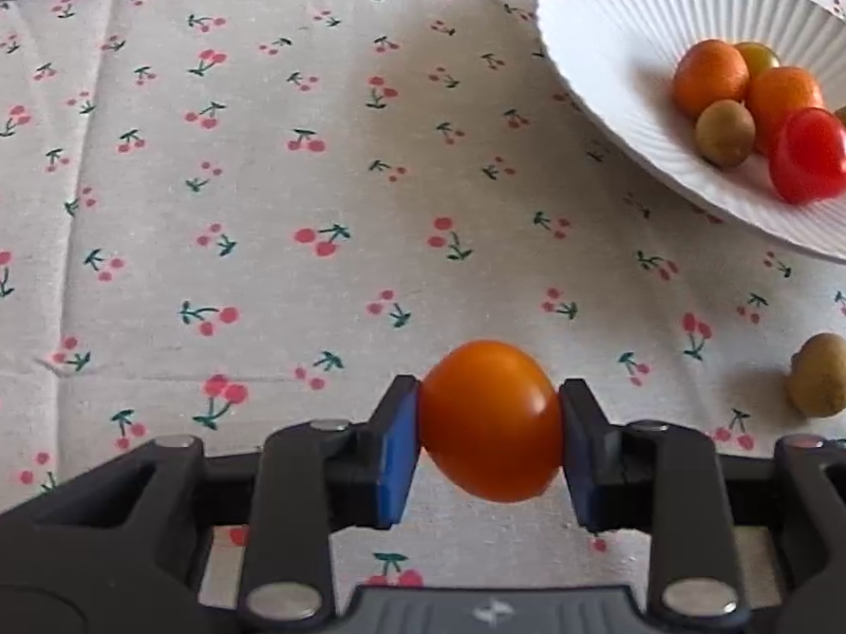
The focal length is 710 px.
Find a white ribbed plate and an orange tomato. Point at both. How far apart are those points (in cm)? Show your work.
White ribbed plate: at (619, 15), depth ~ 31.9 cm
Orange tomato: at (487, 409), depth ~ 13.5 cm
Offset across the image ~ 14.8 cm
Depth offset = 31.9 - 13.5 = 18.4 cm
Total distance = sqrt(offset across the image**2 + depth offset**2) = sqrt(14.8**2 + 18.4**2) = 23.6 cm
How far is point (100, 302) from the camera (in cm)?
19.4
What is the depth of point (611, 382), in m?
0.21
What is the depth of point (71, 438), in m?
0.16
